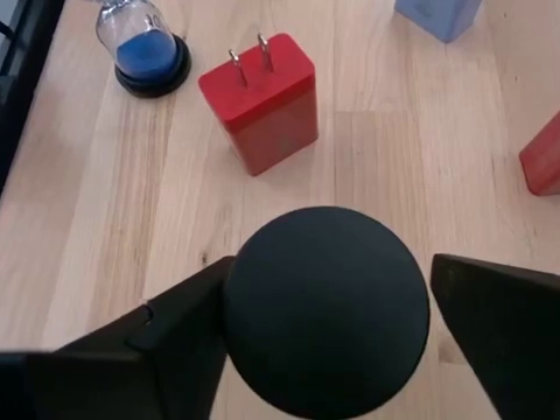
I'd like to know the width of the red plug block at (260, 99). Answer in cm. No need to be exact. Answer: Around 4 centimetres, I'd say.
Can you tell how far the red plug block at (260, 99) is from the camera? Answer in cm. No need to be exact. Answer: It's 16 centimetres away.
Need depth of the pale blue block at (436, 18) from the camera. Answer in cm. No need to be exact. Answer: Somewhere near 22 centimetres.
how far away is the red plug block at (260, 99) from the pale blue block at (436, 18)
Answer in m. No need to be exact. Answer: Around 0.13 metres, point to point.
